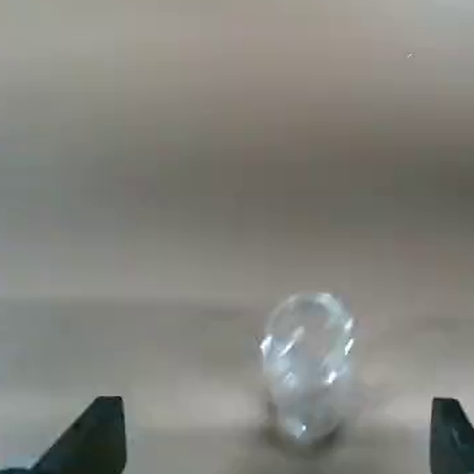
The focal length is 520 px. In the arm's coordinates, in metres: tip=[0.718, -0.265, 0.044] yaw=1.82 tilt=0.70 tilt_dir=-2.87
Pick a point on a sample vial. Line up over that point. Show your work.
Sample vial: at (308, 367)
Spot straight below the gripper: (290, 436)
Error right in the image ≈ 0.006 m
Error up in the image ≈ 0.026 m
Image right, in the arm's axes = (cos(yaw), sin(yaw)) = (cos(1.82), sin(1.82)) = (-0.247, 0.969)
Image up, in the arm's axes = (-sin(yaw), cos(yaw)) = (-0.969, -0.247)
Move = error right · image right + error up · image up = 0.006 · (-0.247, 0.969) + 0.026 · (-0.969, -0.247) = (-0.027, -0.001) m
New position = tip + move = (0.718, -0.265) + (-0.027, -0.001) = (0.691, -0.266) m
Length of the move = √((-0.027)² + (-0.001)²) = 0.027 m
Already lined up (within 0.02 m)? 0.027 ≥ 0.02, so no
